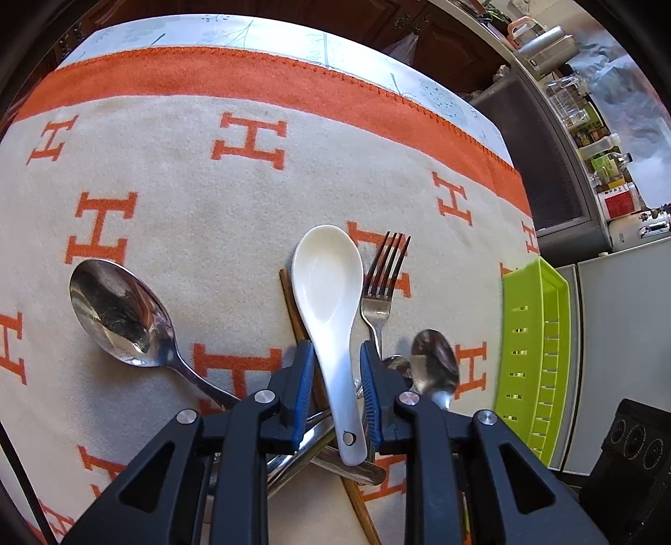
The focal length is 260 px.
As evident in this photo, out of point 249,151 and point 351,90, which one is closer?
point 249,151

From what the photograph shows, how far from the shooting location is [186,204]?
0.119 m

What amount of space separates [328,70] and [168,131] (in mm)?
155

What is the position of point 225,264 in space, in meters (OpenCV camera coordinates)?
(-0.055, -0.010, 0.123)

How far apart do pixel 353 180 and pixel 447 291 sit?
0.350 feet

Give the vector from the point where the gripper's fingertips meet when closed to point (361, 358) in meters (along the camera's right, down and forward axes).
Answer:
(0.013, -0.002, -0.019)

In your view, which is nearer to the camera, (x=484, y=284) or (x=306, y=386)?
(x=306, y=386)

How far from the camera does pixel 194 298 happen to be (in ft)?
0.376

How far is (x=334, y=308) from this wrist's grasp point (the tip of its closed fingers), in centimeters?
2.2

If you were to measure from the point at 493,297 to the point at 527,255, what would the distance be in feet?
0.392

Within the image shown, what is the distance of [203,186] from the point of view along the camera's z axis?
12.4 cm

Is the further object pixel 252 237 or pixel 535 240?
pixel 535 240

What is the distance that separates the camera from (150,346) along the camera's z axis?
9.4 centimetres

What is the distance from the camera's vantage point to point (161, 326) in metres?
0.097

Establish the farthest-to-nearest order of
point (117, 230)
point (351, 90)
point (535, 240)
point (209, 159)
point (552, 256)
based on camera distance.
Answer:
1. point (552, 256)
2. point (535, 240)
3. point (351, 90)
4. point (209, 159)
5. point (117, 230)

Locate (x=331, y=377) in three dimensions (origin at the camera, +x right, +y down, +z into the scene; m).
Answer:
(-0.001, 0.044, 0.117)

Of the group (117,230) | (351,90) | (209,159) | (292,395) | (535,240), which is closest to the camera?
(292,395)

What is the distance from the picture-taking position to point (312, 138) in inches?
6.20

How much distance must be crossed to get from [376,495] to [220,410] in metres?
0.122

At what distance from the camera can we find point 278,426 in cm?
6.9

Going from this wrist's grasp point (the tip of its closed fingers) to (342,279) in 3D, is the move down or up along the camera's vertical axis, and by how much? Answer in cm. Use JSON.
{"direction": "up", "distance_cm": 3.7}

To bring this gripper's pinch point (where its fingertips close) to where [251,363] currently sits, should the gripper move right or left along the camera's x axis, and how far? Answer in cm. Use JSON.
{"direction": "left", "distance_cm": 4.1}

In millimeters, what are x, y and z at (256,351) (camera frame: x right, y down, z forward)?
(-39, 34, 123)

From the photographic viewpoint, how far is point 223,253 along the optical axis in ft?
0.406

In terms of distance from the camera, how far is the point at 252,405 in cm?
7.3

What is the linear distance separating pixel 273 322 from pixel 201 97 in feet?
0.539

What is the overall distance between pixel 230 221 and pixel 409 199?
0.129 meters
